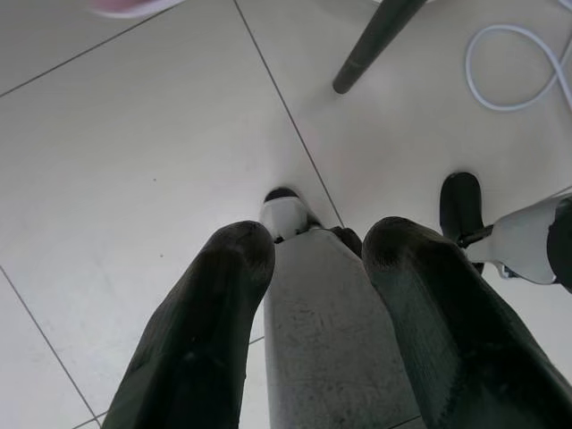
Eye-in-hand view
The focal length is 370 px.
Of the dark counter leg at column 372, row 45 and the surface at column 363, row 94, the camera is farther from the surface at column 363, row 94.
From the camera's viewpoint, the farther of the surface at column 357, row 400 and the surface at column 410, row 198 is the surface at column 410, row 198.
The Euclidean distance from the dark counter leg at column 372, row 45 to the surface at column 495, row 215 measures 17.8 inches.
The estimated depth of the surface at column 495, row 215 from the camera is 26.2 inches.
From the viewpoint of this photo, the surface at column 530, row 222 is 15.6 inches away.
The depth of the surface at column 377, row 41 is 14.0 inches.
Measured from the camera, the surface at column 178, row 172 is 24.8 inches away.
